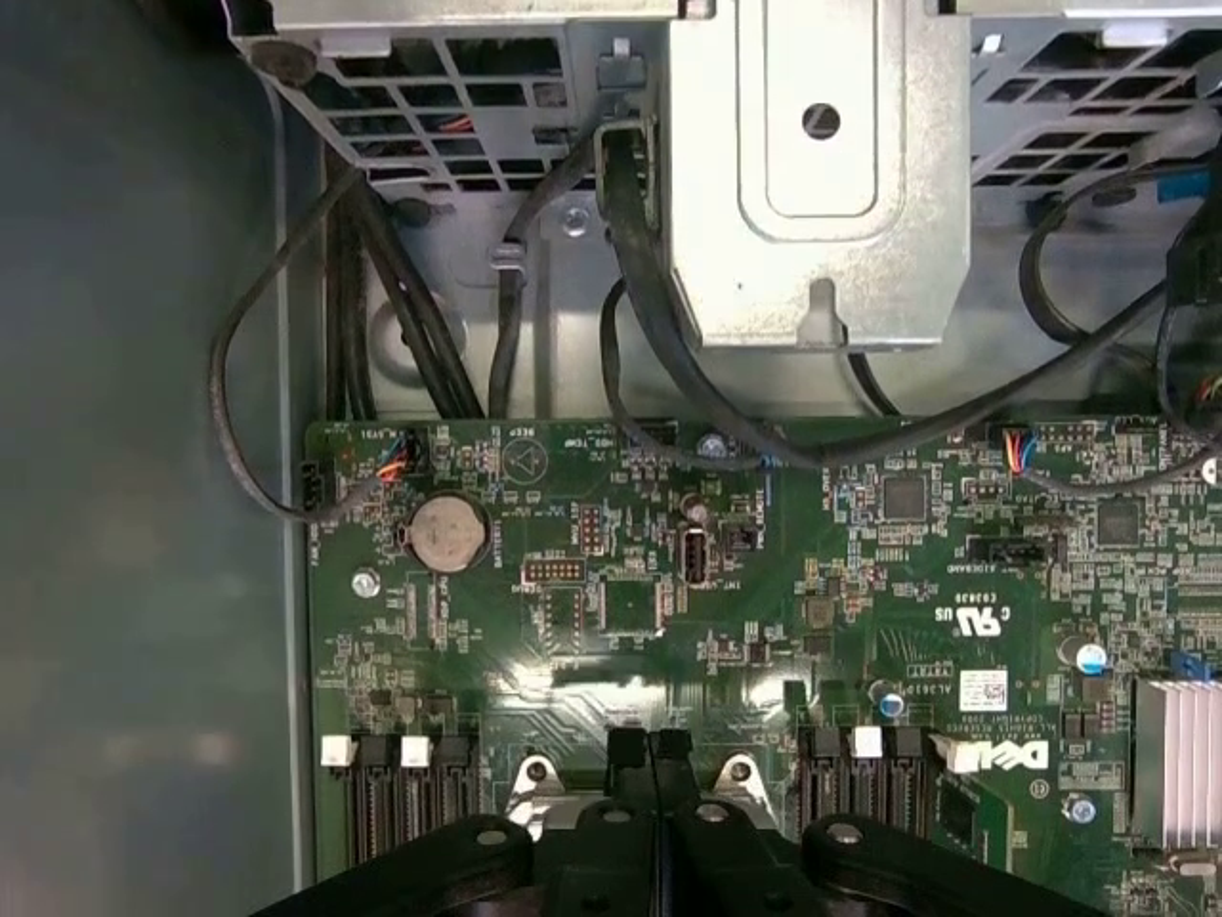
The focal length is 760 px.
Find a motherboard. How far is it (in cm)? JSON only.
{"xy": [951, 650], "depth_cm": 20.5}
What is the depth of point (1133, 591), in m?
0.204
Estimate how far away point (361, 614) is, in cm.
20.8
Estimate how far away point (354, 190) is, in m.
0.202
